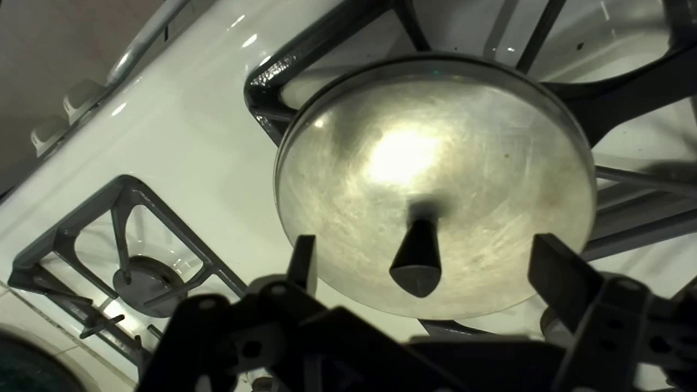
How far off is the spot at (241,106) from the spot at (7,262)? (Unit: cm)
approximately 40.0 cm
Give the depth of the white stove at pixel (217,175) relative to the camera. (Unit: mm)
approximately 342 mm
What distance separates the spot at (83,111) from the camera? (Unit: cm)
approximately 39.1 cm
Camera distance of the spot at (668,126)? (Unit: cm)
approximately 25.9 cm
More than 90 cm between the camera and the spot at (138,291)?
no
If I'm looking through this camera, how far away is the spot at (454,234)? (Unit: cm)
approximately 19.5 cm
